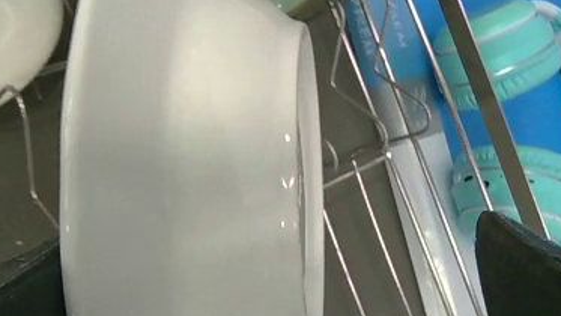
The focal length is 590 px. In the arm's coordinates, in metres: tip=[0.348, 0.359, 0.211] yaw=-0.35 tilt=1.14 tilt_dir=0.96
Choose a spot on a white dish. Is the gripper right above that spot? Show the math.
White dish: at (194, 188)
Spot straight below the gripper: (128, 245)
Offset right in the picture ≈ -0.036 m (measured parallel to the ground, though from here the point appears right of the landing spot)
Offset up in the picture ≈ 0.004 m
Picture right, in the arm's axes = (cos(yaw), sin(yaw)) = (cos(-0.35), sin(-0.35)) = (0.939, -0.343)
Picture up, in the arm's axes = (-sin(yaw), cos(yaw)) = (0.343, 0.939)
Move = offset right * picture right + offset up * picture up = -0.036 * (0.939, -0.343) + 0.004 * (0.343, 0.939) = (-0.032, 0.016) m
Goal = tip + move = (0.348, 0.359) + (-0.032, 0.016) = (0.316, 0.375) m
Length of the move = sqrt((-0.032)^2 + 0.016^2) = 0.036 m
Lined up (within 0.02 m)? 0.036 >= 0.02, so no
